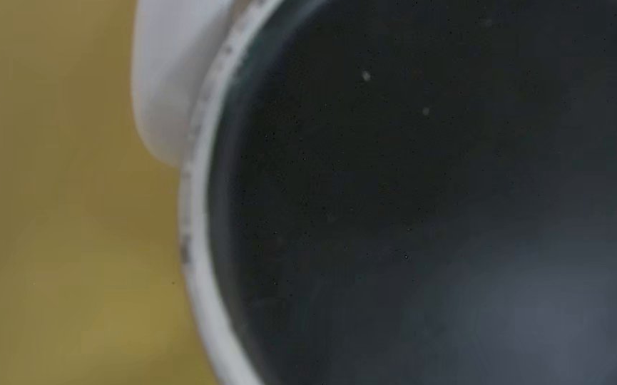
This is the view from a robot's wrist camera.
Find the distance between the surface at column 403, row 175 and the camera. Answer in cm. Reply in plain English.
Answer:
About 6.0 centimetres from the camera.
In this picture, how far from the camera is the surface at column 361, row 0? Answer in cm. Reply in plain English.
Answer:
6.4 centimetres from the camera.
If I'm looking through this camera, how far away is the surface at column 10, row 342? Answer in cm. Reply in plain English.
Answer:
15.1 centimetres, roughly.
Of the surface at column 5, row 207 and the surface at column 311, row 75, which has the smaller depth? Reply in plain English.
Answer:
Closer: the surface at column 311, row 75
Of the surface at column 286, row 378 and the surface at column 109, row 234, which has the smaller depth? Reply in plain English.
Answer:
The closer one is the surface at column 286, row 378.
